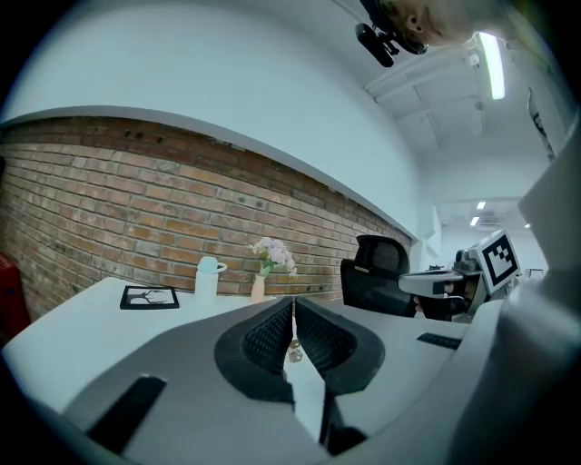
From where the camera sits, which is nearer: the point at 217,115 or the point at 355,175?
the point at 217,115

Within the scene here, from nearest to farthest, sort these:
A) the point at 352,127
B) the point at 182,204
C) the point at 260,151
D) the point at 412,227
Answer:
the point at 182,204 < the point at 260,151 < the point at 352,127 < the point at 412,227

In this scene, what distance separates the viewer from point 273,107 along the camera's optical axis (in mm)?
483

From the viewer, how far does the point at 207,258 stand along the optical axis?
1.483 ft

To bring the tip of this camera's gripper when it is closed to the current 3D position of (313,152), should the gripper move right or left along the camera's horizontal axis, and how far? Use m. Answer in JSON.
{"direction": "right", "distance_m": 0.100}

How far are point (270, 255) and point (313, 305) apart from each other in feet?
1.459

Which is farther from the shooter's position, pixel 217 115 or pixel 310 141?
pixel 310 141

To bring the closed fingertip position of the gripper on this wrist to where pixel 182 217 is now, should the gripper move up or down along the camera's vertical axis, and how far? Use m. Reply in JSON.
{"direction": "up", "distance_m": 0.109}

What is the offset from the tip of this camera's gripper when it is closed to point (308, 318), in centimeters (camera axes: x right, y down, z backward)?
(0.3, 0.2, 3.1)

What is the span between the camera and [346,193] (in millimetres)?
836

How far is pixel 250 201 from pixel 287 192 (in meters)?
0.203

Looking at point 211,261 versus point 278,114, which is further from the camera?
point 278,114

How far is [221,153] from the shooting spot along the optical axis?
53.4cm

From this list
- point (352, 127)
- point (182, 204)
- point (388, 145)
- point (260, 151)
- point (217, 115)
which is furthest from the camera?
point (388, 145)

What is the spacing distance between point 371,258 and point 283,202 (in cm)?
50.9

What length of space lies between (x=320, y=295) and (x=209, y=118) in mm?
1066

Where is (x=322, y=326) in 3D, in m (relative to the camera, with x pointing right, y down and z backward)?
(0.017, 0.053, -0.066)

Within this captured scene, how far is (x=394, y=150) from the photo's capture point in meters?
1.150

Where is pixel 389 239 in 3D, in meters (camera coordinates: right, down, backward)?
(0.418, 0.034, -0.508)

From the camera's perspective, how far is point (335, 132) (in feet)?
2.206

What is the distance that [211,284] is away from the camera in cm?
44.6

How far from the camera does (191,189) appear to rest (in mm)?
482

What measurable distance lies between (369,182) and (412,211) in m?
1.208

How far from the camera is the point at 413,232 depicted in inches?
58.87

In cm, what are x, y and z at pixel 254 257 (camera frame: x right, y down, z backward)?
(-17.1, 12.3, -62.4)

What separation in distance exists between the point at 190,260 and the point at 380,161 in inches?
56.28

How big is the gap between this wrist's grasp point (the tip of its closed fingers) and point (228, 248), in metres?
0.537
